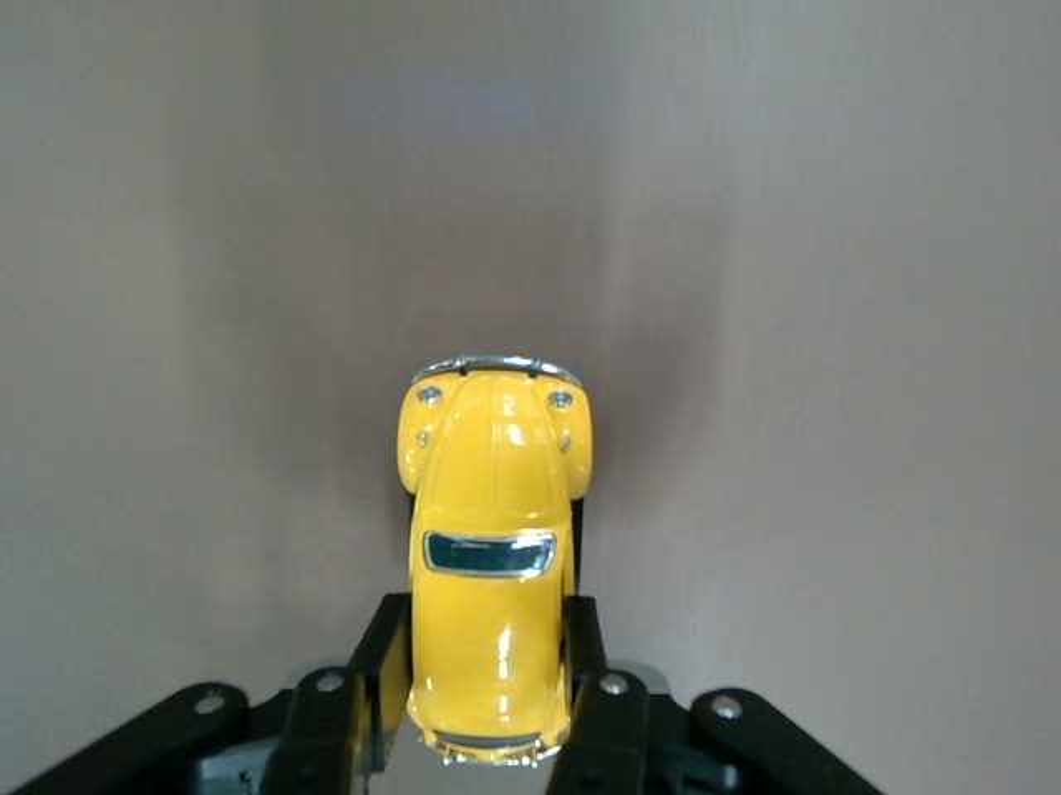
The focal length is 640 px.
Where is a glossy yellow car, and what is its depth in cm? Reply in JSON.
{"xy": [494, 429], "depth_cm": 14.5}
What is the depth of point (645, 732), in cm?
10.2
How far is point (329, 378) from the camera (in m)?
0.17
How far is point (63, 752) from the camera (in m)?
0.20
